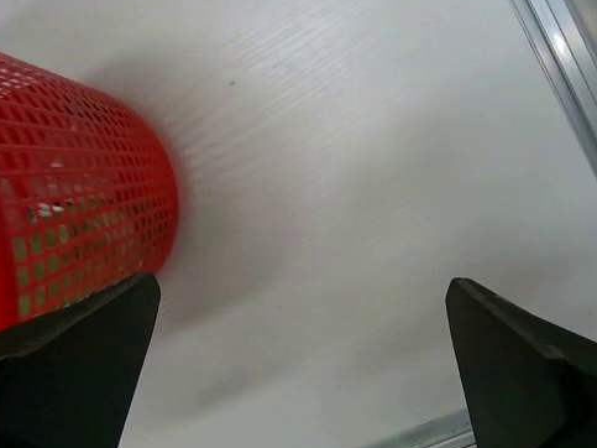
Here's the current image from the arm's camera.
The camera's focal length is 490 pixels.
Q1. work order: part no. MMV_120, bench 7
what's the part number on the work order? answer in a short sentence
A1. the part number is MMV_120.

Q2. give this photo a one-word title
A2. basketside

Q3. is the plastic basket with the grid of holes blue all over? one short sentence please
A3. no, the basket is red.

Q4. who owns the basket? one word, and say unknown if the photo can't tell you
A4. unknown

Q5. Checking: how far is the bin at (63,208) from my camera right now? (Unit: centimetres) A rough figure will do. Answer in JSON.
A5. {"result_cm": 22}

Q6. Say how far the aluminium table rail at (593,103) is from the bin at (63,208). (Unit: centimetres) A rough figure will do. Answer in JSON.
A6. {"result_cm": 34}

